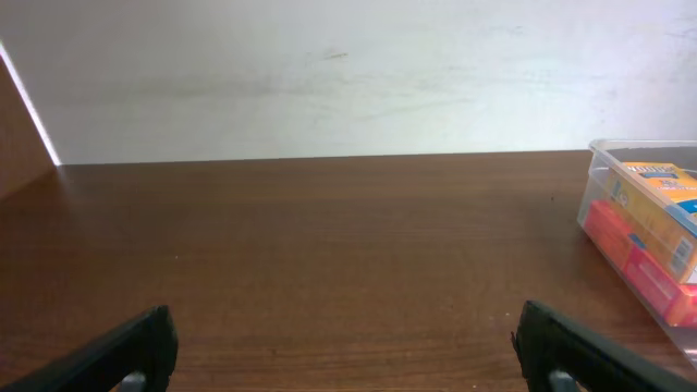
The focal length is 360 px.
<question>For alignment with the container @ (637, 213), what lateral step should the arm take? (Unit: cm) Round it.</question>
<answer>Right 27 cm</answer>
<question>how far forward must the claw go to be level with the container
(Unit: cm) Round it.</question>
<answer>21 cm</answer>
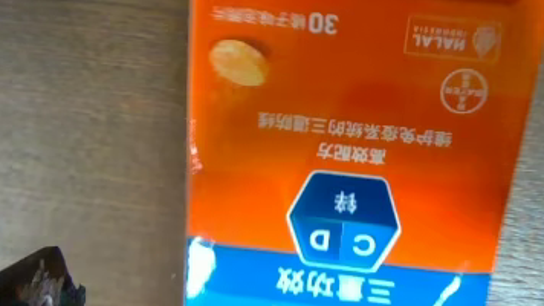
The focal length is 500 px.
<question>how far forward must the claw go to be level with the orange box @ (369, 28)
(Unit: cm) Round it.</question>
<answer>2 cm</answer>
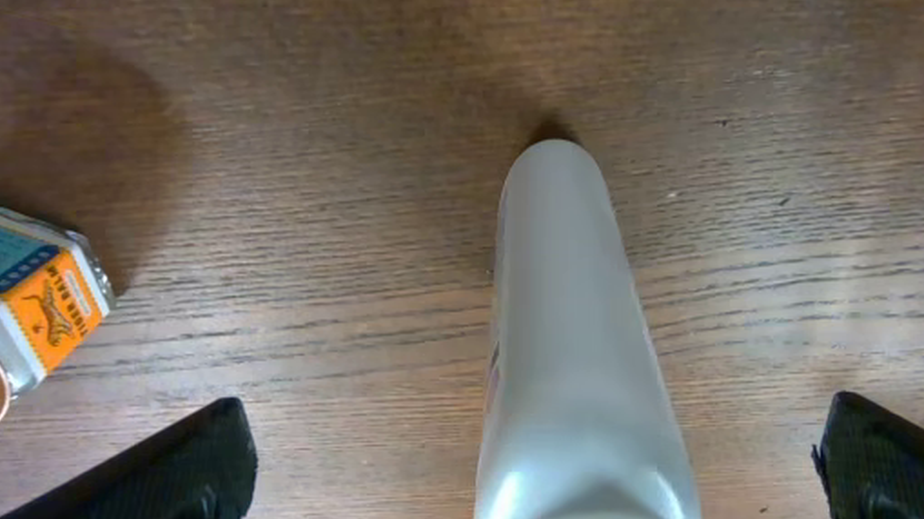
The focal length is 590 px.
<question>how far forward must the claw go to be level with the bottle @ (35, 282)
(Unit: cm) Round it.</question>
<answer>5 cm</answer>
